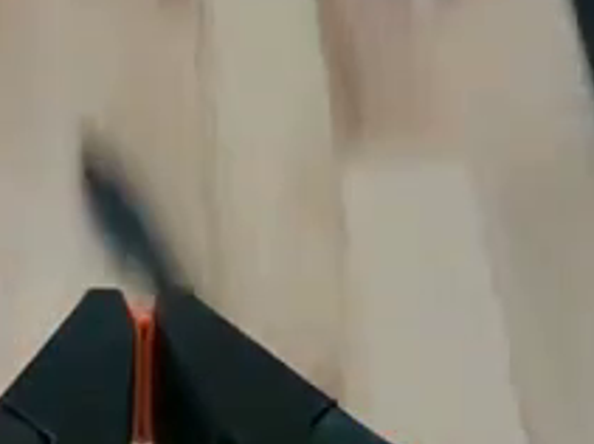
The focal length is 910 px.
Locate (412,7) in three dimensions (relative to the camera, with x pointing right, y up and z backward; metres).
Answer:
(0.040, 0.078, -0.347)

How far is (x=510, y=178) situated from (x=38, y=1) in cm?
17.0

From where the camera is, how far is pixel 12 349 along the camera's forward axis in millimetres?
256

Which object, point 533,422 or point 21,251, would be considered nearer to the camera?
point 21,251

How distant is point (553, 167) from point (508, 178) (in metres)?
0.017

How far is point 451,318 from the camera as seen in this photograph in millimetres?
300

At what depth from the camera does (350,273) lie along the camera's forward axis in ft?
0.974

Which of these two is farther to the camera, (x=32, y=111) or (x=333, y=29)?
(x=333, y=29)

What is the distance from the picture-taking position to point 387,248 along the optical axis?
0.304m

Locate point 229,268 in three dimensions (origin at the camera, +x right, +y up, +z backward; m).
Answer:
(-0.022, -0.014, -0.286)

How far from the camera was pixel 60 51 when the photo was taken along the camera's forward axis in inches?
11.78

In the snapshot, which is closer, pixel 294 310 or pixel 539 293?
pixel 294 310

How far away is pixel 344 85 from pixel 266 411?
25.7 centimetres

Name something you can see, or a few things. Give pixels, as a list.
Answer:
- crayon (139,366)

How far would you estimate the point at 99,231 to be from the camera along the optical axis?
0.278 meters

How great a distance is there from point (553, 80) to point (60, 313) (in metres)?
0.194

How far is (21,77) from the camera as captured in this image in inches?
11.47

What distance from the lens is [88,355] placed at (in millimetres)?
83
